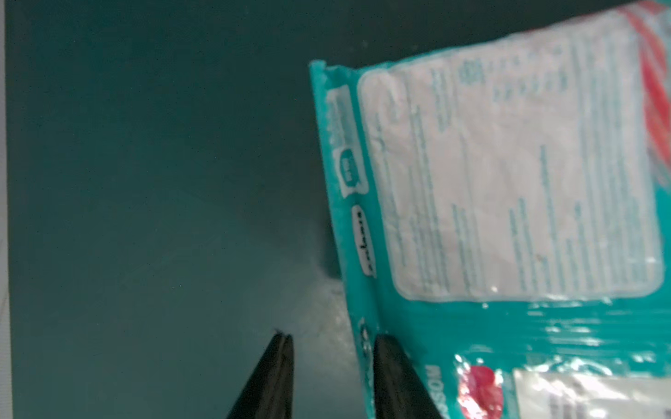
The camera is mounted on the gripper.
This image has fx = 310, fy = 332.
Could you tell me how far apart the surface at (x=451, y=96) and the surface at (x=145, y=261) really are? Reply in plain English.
My estimate is 139 millimetres.
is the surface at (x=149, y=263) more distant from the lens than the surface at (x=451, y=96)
Yes.
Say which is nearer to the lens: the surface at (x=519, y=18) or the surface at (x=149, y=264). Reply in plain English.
That's the surface at (x=519, y=18).
